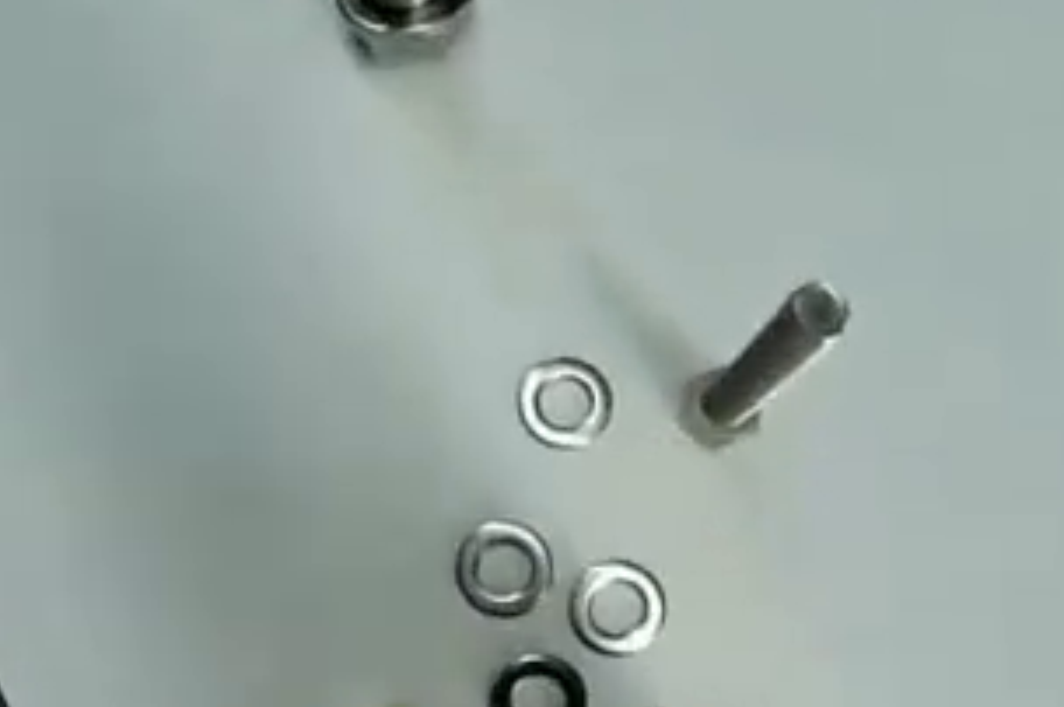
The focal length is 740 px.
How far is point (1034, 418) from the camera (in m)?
0.151
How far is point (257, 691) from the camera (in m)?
0.145
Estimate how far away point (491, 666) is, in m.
0.144
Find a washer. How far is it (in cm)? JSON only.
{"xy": [617, 575], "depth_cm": 14.8}
